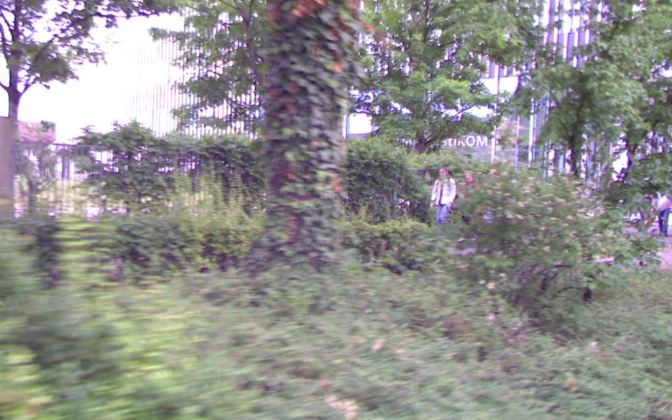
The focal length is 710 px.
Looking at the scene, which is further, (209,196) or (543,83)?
(209,196)

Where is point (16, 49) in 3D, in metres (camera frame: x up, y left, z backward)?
(2.99, 6.11, -12.86)

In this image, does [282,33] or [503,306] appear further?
[503,306]

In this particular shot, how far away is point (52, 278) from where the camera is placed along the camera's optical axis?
22.2 feet

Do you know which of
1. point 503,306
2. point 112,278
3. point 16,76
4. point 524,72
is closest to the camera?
point 503,306

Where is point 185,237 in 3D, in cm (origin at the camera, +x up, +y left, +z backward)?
(-31, 173, -808)

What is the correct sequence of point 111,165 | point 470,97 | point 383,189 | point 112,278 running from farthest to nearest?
point 470,97, point 383,189, point 111,165, point 112,278

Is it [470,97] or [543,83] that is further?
[470,97]

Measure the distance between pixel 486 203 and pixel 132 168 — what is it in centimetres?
750

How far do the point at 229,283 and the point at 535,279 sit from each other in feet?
8.97

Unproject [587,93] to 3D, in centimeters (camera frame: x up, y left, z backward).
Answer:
(109, -239, -752)

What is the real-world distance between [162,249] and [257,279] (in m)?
3.26

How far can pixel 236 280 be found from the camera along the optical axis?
4753 millimetres

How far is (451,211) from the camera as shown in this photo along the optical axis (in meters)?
6.56

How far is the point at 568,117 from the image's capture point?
7514 millimetres

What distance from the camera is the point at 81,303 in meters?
6.88

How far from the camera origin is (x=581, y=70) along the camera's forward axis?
283 inches

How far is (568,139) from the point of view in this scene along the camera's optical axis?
26.5 ft

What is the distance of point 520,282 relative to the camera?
234 inches

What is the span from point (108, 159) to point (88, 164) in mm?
1264

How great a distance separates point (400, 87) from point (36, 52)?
39.6 ft

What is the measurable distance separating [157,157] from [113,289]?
203 inches

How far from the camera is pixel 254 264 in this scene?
16.8 feet
